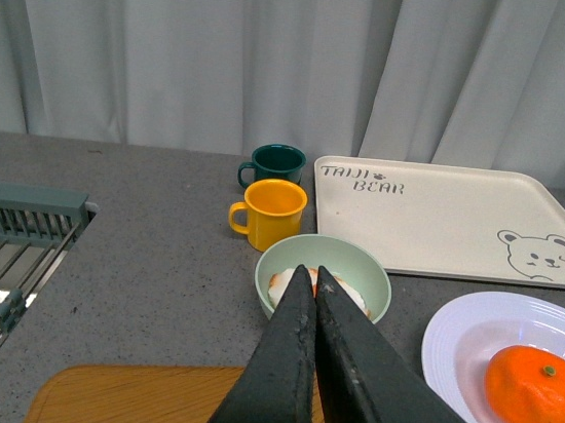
Please report the distance between the lens and the spot at x=400, y=342. Give it in mm.
Answer: 429 mm
Please report the distance between the lens and the spot at x=236, y=95. Give it in mm.
Answer: 654 mm
Please report the distance between the lens and the spot at x=490, y=9. Give it in mm.
Answer: 573 mm
Please report the distance between the lens and the spot at x=226, y=293. Give it in mm.
Answer: 456 mm
Please report the distance between the lens and the spot at x=468, y=232. Give it in mm.
Answer: 586 mm
